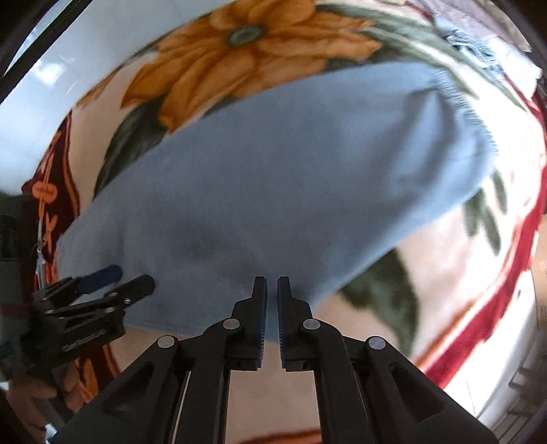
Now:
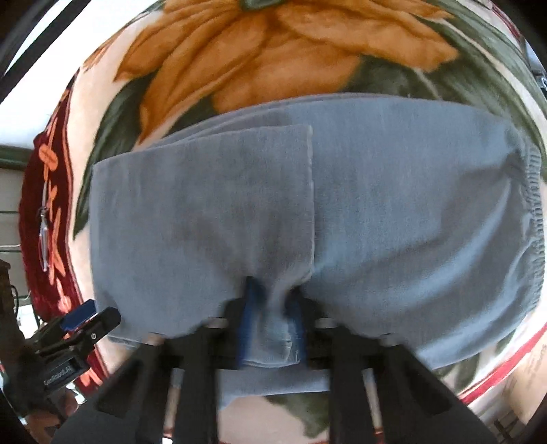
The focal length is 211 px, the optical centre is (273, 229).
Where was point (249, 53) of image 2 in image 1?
[248, 70]
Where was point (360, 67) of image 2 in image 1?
[325, 64]
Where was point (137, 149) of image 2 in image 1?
[168, 138]
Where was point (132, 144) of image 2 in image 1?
[159, 139]
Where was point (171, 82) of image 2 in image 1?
[185, 97]
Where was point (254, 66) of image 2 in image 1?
[258, 75]
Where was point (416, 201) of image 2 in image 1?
[383, 104]
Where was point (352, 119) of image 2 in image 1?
[334, 80]
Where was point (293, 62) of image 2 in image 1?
[284, 68]
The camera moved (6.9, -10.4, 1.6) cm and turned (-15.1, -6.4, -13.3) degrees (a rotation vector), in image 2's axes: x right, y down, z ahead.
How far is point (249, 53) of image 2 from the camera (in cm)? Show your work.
Same point in image 1: (248, 70)
Lens distortion: too large to triangulate
Depth: about 14.9 cm
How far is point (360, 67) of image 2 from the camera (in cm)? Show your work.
Same point in image 1: (325, 64)
Lens distortion: too large to triangulate
Depth: about 10.8 cm
